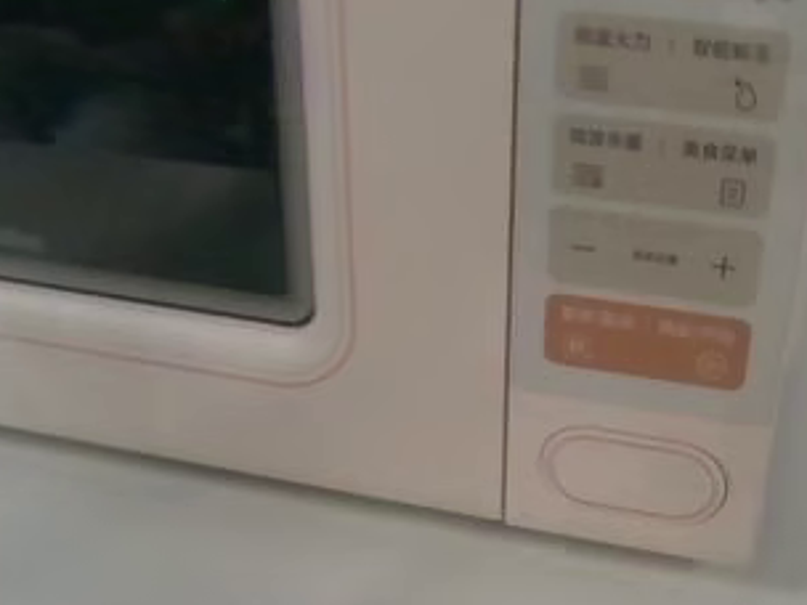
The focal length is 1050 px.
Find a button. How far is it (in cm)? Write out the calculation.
Pixel: (603, 468)
Opposite edges: (544, 459), (724, 488)
Span in pixels = sqrt((724 - 544)^2 + (488 - 459)^2) = 182 px
True span ≈ 5.6 cm
Distance = focal length * true span / span in pixels = 1050 * 5.6 / 182 = 32.3 cm
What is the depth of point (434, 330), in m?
0.32
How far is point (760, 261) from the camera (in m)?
0.28
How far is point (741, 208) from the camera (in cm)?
27.9
